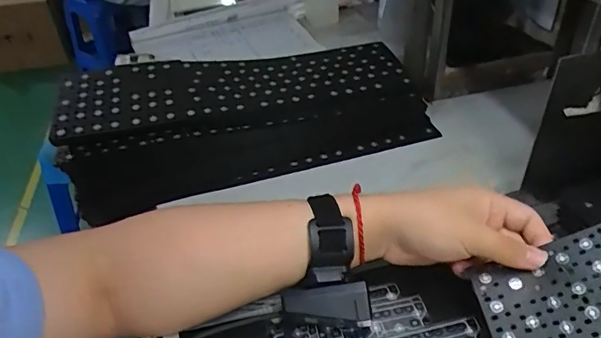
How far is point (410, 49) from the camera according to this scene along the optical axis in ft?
2.27

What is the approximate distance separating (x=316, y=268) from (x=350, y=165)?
205 millimetres

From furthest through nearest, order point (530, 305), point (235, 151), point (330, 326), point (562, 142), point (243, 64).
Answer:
point (243, 64), point (235, 151), point (562, 142), point (330, 326), point (530, 305)

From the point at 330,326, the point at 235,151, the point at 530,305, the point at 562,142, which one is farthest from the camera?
the point at 235,151

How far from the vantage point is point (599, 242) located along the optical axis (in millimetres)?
344

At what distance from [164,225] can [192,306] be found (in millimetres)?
69

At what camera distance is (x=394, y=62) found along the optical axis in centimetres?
60.9

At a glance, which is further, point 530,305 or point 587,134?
point 587,134

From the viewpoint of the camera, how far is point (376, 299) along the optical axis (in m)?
0.41

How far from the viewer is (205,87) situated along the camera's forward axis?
0.56 metres

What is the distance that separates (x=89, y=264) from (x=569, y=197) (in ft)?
1.47

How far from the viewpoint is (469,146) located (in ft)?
1.94

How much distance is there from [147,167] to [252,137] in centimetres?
12.5

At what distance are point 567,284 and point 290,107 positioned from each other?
339 millimetres

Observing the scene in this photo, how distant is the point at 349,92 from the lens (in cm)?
57.5

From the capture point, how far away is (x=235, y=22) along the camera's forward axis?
0.83 m

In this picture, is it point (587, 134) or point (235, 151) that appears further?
point (235, 151)

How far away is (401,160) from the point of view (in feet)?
1.88

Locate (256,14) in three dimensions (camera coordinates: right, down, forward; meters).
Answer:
(-0.081, -0.284, 0.866)

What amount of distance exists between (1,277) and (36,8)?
202.8cm

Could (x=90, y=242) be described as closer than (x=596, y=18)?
Yes

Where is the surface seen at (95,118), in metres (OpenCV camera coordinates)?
(-0.228, -0.056, 0.523)

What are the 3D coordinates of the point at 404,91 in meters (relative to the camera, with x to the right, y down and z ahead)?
(0.130, -0.097, 0.586)
